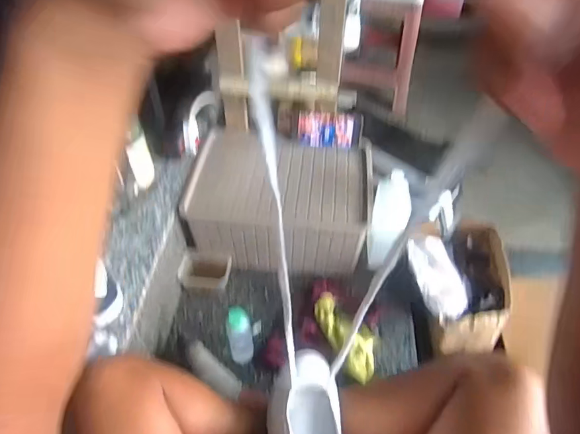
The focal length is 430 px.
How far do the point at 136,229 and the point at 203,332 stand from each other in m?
0.249

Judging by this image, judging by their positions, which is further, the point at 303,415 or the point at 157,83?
the point at 157,83

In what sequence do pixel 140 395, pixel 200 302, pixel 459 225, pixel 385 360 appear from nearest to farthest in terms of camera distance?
1. pixel 140 395
2. pixel 385 360
3. pixel 200 302
4. pixel 459 225

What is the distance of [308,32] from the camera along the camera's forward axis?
1027 mm

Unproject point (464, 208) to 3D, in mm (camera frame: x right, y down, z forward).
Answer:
(491, -23, 1219)

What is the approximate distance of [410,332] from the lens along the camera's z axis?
894mm

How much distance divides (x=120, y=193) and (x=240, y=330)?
1.222ft

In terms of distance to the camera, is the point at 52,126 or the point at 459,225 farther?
the point at 459,225

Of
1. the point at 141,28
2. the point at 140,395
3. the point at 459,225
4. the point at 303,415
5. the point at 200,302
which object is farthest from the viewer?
the point at 459,225

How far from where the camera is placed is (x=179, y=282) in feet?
3.030

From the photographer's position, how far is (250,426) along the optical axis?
61.9 centimetres

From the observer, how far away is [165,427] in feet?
1.813

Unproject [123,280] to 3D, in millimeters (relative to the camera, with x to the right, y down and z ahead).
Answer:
(-291, 111, 758)

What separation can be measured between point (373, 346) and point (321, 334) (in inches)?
4.18

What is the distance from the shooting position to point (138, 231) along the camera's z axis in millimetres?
834

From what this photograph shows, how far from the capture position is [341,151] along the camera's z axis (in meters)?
1.017

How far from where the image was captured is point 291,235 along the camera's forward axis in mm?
887

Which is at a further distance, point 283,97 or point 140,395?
point 283,97

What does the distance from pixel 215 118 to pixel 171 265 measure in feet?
1.453

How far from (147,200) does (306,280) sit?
37.2 centimetres

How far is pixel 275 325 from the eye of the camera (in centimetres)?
89.1

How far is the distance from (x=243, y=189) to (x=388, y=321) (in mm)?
418

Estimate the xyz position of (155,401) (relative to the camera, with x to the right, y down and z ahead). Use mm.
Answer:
(-175, 241, 563)
